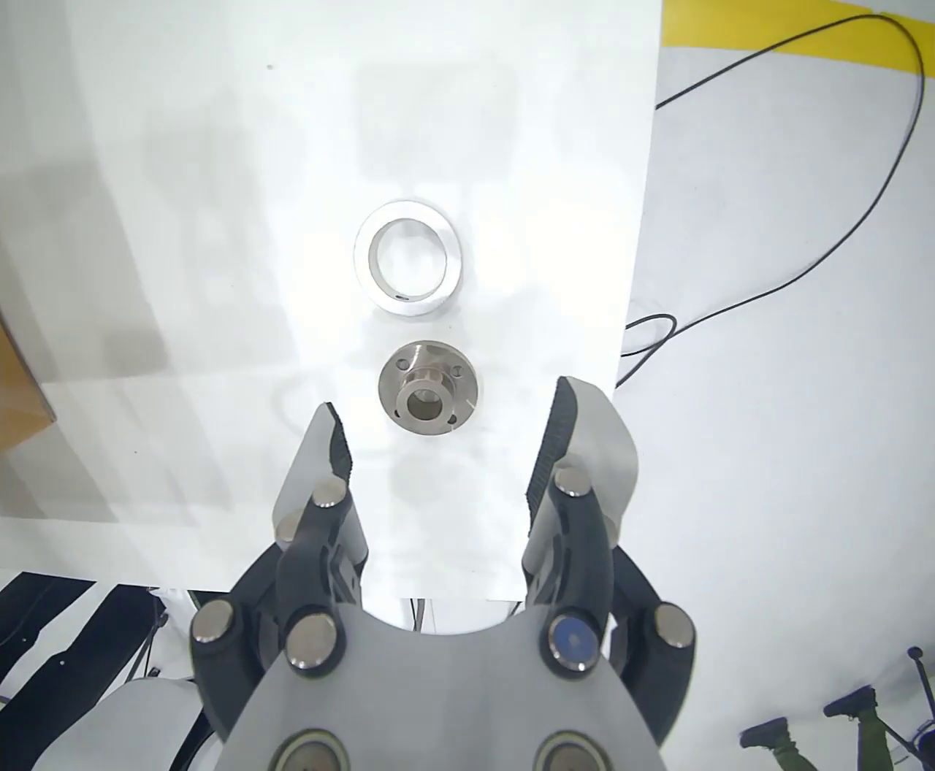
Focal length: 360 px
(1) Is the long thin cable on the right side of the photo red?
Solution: No, the cable is black.
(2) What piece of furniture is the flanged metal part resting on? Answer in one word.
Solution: Table
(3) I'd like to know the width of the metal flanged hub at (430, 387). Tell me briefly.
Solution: Maybe 5.6 cm.
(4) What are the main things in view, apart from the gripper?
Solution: metal ring, flanged metal part, white table, black cable, cardboard-coloured object
